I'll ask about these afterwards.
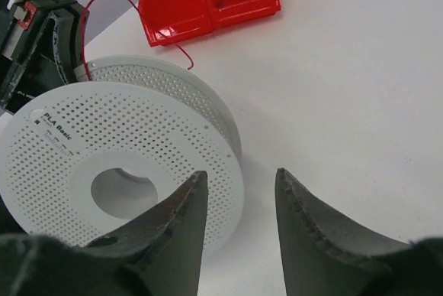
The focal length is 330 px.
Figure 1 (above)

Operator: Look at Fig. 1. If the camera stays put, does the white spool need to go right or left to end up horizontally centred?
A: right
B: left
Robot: A: right
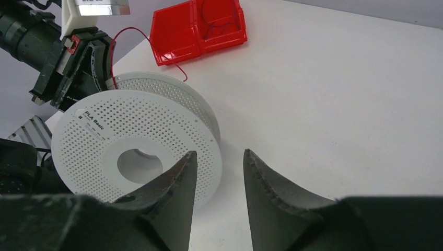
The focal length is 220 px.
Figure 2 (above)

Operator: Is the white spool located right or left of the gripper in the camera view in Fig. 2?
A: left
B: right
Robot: A: left
